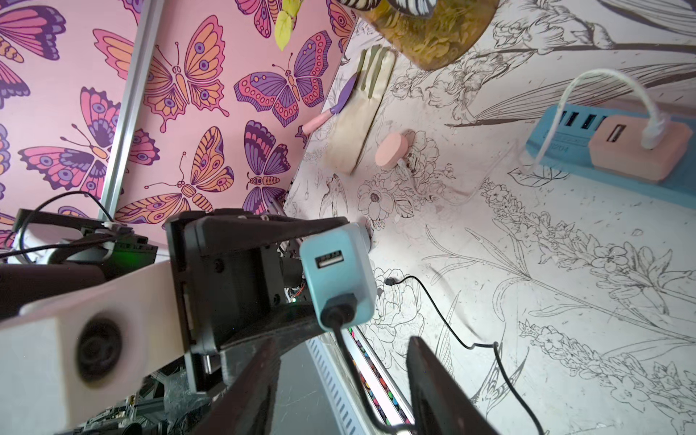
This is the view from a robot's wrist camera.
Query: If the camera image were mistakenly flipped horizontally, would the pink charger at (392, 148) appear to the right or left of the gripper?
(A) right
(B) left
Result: B
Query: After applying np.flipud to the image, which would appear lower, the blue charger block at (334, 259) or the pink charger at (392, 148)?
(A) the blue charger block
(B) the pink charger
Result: B
